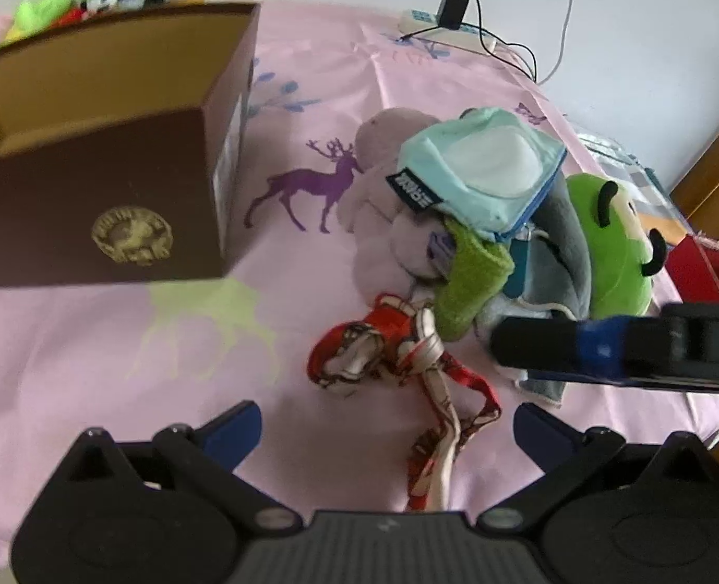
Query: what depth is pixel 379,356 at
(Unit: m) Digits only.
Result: 0.206
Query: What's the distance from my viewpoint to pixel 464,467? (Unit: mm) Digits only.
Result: 200
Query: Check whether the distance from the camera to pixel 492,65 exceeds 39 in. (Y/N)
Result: N
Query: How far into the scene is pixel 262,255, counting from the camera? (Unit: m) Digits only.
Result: 0.248
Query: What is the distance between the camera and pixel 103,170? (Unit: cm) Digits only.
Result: 14.1
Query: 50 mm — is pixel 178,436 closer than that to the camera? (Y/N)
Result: N
